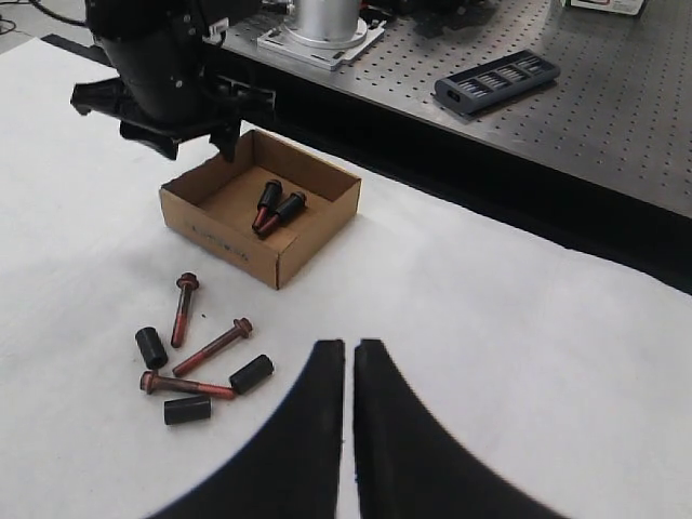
distance camera the surface at (461,273)
Report lengths in centimetres. The surface at (461,273) sits 54.5 cm from the camera.
distance camera the surface at (223,478)
Report lengths in centimetres. The surface at (223,478) sits 6.7 cm from the camera.
distance camera the surface at (410,148)
Report lengths in centimetres. The surface at (410,148) sits 68.2 cm from the camera.
distance camera the surface at (267,74)
Report lengths in centimetres. The surface at (267,74) sits 71.9 cm from the camera.
